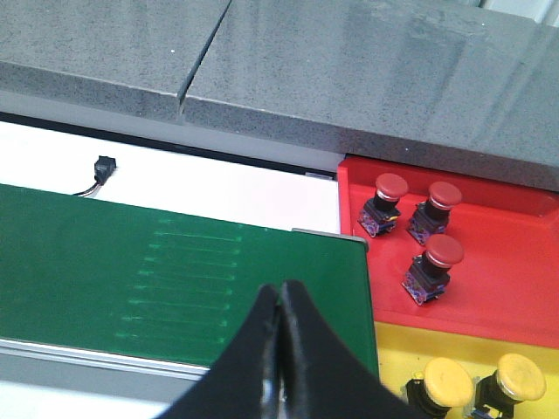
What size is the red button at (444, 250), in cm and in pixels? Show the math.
Real size ≈ 3.6 cm
Opposite edges: (426, 250), (463, 250)
Apparent size = 463 - 426 = 37 px
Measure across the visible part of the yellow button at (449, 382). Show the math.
Real size ≈ 3.7 cm
Opposite edges: (424, 382), (472, 382)
Apparent size = 472 - 424 = 48 px
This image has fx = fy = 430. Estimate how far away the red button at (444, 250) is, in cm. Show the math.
Depth = focal length × real size / apparent size = 430 × 3.6 / 37 = 41.8 cm
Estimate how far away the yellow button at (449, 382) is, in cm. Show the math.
Depth = focal length × real size / apparent size = 430 × 3.7 / 48 = 33.1 cm
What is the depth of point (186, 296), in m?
0.355
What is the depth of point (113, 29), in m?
0.618
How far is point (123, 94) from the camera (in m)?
0.527
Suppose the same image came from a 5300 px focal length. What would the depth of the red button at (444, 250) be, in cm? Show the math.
Depth = focal length × real size / apparent size = 5300 × 3.6 / 37 = 515.7 cm
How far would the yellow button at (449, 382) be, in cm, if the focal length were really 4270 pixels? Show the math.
Depth = focal length × real size / apparent size = 4270 × 3.7 / 48 = 329.1 cm
